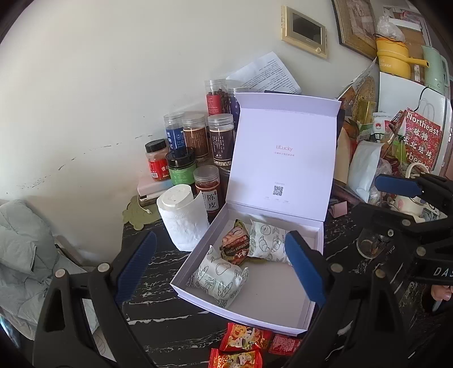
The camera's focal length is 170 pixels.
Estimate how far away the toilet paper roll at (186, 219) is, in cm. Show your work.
Real span ≈ 8.4 cm
Endpoints: (165, 225), (207, 215)
Span in the image = √((207 - 165)² + (225 - 215)²) = 43 px
Depth = focal length × real span / span in the image = 170 × 8.4 / 43 = 33.2 cm
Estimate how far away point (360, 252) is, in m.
0.271
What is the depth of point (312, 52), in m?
0.445
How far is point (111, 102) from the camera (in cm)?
37.8
